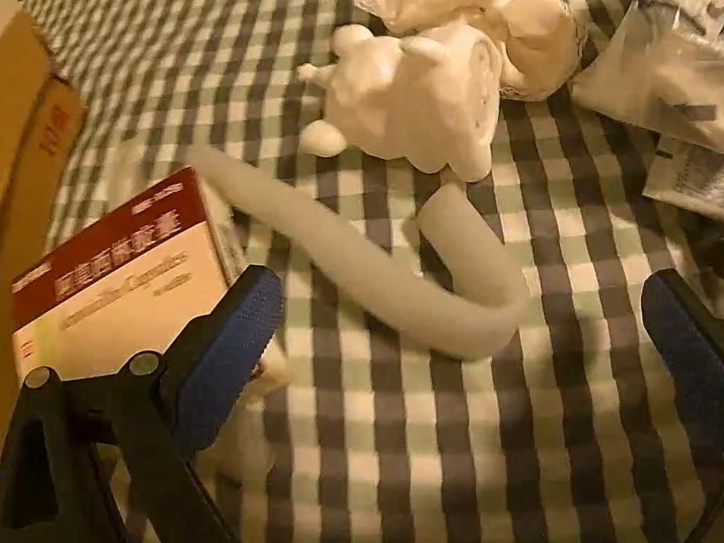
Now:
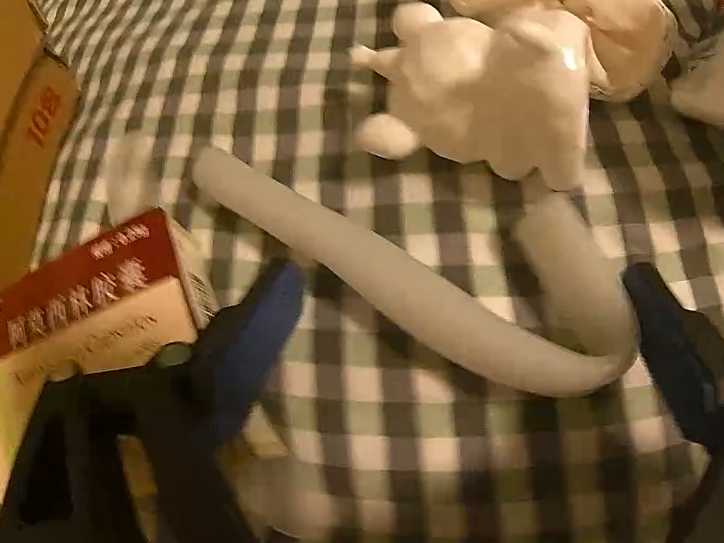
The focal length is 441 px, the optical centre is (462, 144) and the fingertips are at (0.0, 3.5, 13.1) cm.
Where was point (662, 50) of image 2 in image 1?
[573, 51]
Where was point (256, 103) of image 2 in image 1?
[228, 115]
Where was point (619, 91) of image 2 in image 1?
[535, 92]
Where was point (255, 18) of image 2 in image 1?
[231, 42]
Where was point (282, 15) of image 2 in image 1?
[253, 38]
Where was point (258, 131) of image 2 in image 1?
[229, 139]
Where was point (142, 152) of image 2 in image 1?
[135, 159]
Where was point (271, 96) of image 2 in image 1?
[240, 109]
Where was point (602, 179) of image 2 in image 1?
[511, 171]
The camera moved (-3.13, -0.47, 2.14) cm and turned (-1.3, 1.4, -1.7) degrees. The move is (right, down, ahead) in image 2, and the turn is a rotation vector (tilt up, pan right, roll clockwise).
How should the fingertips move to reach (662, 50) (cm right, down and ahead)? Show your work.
Match in image 1: (573, 51)
Lens distortion: too large to triangulate
Estimated depth ~ 14.0 cm
Right of the camera ~ 7.0 cm
Down from the camera ~ -3.3 cm
From the fingertips = (right, down, depth) - fingertips = (7.0, -3.3, 14.0) - (0.0, 3.5, 13.1) = (7.0, -6.8, 0.9) cm
Between the fingers? no
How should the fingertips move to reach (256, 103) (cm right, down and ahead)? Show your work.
Match in image 1: (228, 115)
Lens distortion: too large to triangulate
Estimated depth ~ 16.1 cm
Right of the camera ~ -8.2 cm
Down from the camera ~ -1.6 cm
From the fingertips = (right, down, depth) - fingertips = (-8.2, -1.6, 16.1) - (0.0, 3.5, 13.1) = (-8.2, -5.1, 3.0) cm
Between the fingers? no
